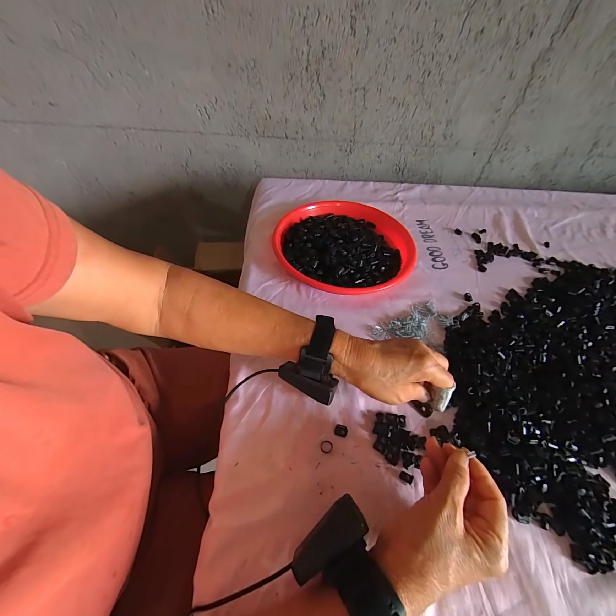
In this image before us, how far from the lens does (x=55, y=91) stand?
69.7cm

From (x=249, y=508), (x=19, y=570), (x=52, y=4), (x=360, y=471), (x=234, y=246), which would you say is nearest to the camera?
(x=19, y=570)

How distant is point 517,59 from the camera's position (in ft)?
2.260

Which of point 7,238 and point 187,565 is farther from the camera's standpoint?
point 187,565

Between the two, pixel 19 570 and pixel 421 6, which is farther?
pixel 421 6

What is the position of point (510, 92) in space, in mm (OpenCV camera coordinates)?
(526, -557, 741)

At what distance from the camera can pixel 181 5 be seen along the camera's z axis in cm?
60.4

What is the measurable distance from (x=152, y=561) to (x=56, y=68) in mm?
981

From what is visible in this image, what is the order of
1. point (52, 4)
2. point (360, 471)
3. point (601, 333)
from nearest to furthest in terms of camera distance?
1. point (360, 471)
2. point (601, 333)
3. point (52, 4)

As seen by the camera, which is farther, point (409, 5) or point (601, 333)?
point (409, 5)

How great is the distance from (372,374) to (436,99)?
2.673 ft

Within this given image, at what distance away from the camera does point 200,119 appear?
2.499 ft

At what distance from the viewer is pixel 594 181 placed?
0.949m

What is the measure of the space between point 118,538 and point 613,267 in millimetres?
858

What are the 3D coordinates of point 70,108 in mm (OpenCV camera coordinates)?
(-589, -495, 726)

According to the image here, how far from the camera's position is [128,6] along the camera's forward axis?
0.593 meters

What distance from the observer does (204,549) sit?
0.263 m

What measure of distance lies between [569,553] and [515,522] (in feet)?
0.173

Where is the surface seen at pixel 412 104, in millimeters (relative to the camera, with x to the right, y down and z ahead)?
(276, -537, 760)

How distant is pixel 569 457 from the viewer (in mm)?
322

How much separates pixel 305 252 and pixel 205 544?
0.400 m

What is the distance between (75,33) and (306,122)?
520 mm

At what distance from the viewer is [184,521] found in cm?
36.0
